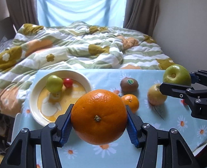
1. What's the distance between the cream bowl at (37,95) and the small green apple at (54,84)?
8.1 centimeters.
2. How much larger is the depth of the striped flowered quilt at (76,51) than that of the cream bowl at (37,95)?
43.5 centimeters.
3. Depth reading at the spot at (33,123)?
22.3 centimeters.
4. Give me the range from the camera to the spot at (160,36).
106.8 centimeters.
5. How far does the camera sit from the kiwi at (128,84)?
30.9 centimeters.
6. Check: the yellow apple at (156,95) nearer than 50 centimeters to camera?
Yes.
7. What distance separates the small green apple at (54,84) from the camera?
26.5 centimeters.
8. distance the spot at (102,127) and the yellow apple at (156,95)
25.5 centimeters.
